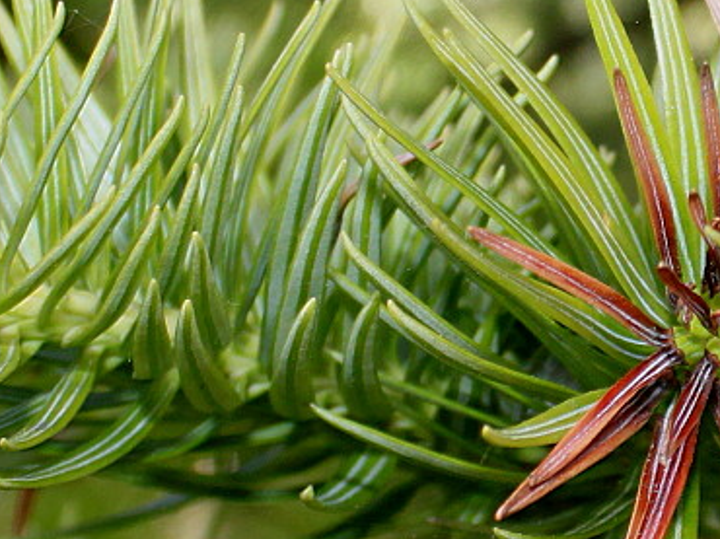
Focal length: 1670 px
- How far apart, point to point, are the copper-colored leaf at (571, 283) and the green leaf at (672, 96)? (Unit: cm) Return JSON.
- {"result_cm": 2.3}
